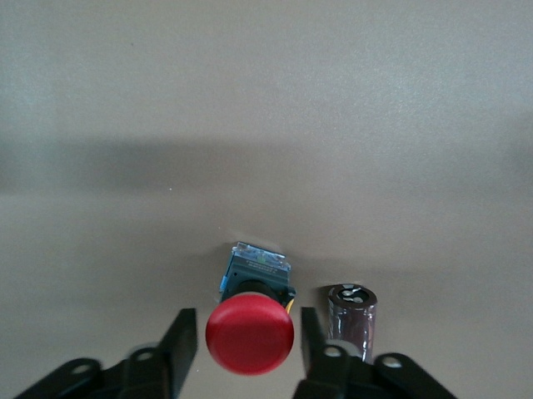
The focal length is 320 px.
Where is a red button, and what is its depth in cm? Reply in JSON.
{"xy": [251, 330], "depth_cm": 13.5}
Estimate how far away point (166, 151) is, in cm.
19.2
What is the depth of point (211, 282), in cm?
21.1
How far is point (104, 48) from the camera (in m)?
0.179
